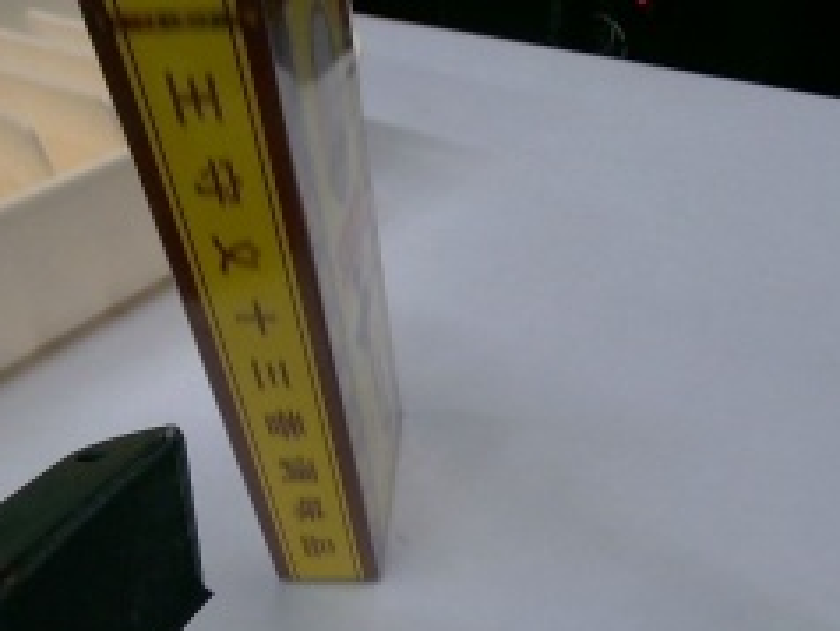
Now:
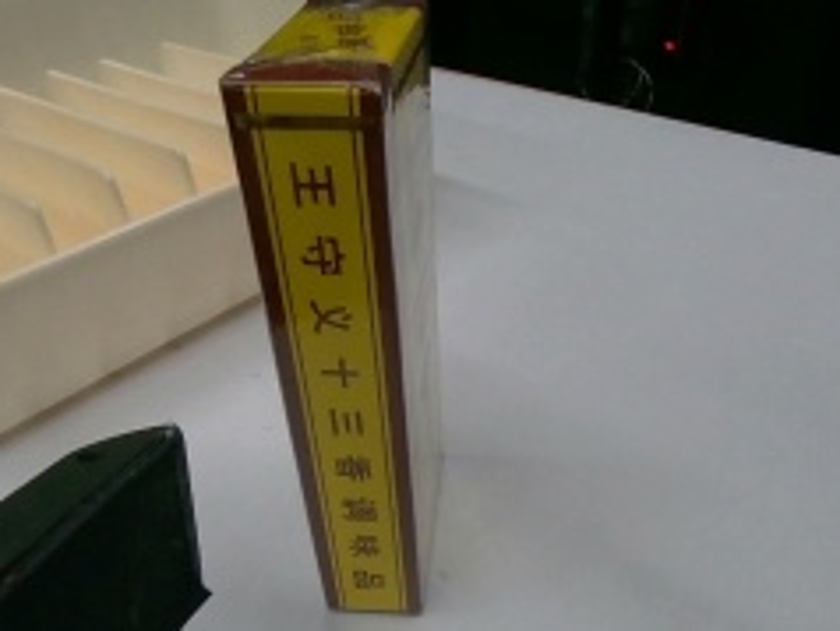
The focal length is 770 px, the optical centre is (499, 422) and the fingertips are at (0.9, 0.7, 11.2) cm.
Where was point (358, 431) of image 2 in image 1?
[284, 383]
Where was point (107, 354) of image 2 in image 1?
[42, 321]
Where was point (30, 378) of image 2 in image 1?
out of view
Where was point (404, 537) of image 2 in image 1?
[349, 498]
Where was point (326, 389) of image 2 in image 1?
[243, 337]
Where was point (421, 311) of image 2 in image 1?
[351, 252]
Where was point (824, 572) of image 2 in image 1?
[805, 521]
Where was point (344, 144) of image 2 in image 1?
[223, 48]
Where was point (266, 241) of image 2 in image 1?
[151, 166]
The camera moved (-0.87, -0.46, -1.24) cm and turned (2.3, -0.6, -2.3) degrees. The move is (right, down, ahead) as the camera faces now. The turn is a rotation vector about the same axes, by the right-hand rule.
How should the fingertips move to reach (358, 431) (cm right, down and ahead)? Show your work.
Match in image 1: (284, 383)
Lens distortion: small
With the camera's turn undone = (284, 383) rotated by (-2.3, 0.6, 2.3) degrees = (294, 406)
Parallax in x = 294 − 358 = -64 px
Pixels from centre = 294 − 499 = -205 px
Depth = (focal length × move right − pixels from centre × move ahead) / parallax = (770 × (-0.87) − (-205) × (-1.24)) / (-64) = (-669.9 − 254.2) / (-64) = -924.1 / (-64) = 14.4 cm
Right of the camera = (x − centre x) × depth / focal length = (358 − 499) × 14.4 / 770 = -2.6 cm
Down from the camera = (y − centre y) × depth / focal length = (431 − 422) × 14.4 / 770 = 0.2 cm
From the fingertips = (right, down, depth) − fingertips = (-2.6, 0.2, 14.4) − (0.9, 0.7, 11.2) = (-3.5, -0.5, 3.2) cm
Between the fingers? no
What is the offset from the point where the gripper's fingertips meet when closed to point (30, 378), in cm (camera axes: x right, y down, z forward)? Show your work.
Match in image 1: out of view, so can't triangulate
Depth ≈ 22.4 cm
Right of the camera ≈ -13.8 cm
Down from the camera ≈ -1.3 cm
From the fingertips = (right, down, depth) − fingertips = (-13.8, -1.3, 22.4) − (0.9, 0.7, 11.2) = (-14.7, -2.0, 11.2) cm
Between the fingers? no
